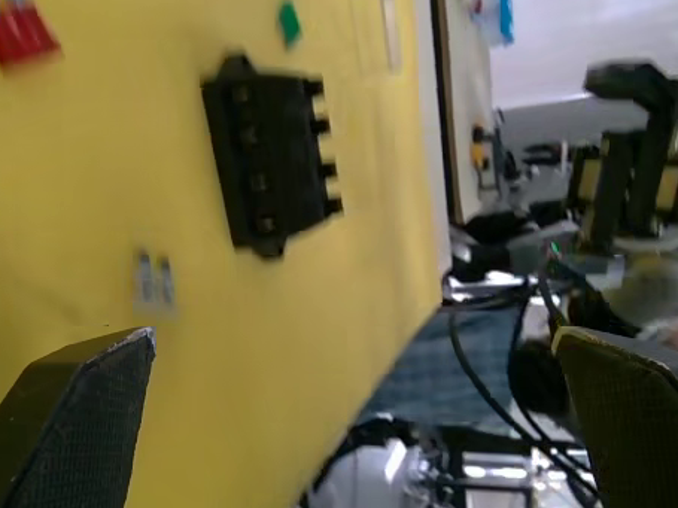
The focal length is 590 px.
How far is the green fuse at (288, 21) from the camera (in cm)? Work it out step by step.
Actual span ~ 1.9 cm
Opposite edges: (283, 1), (294, 42)
Apparent span = sqrt((294 - 283)**2 + (42 - 1)**2) = 42 px
Depth = focal length * actual span / apparent span = 590 * 1.9 / 42 = 26.7 cm
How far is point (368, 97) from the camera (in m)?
0.388
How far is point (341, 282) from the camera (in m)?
0.317
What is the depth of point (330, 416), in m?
0.289
